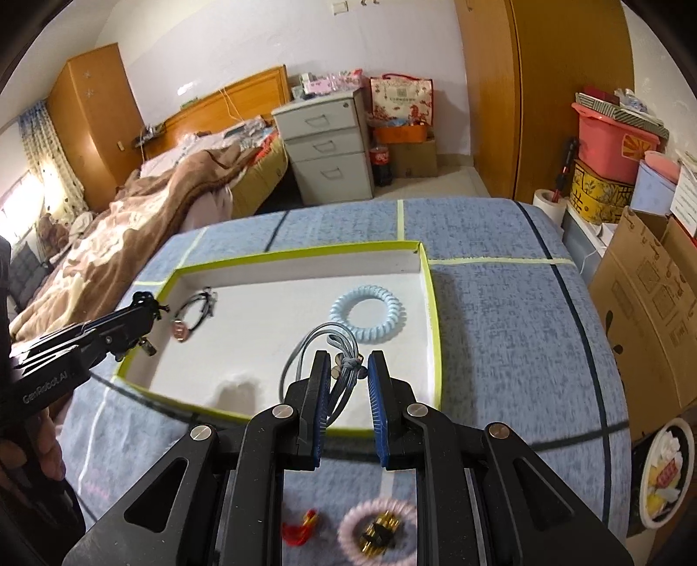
Which is nearest the camera out of the spot at pixel (270, 108) and the spot at pixel (453, 77)? the spot at pixel (453, 77)
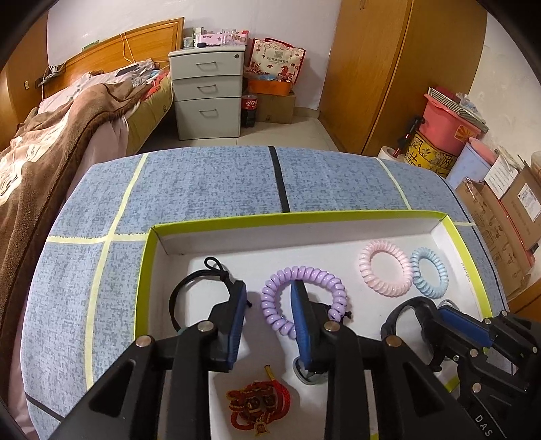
Which is nearest the camera out of the spot at pixel (126, 118) and the spot at pixel (350, 121)? the spot at pixel (126, 118)
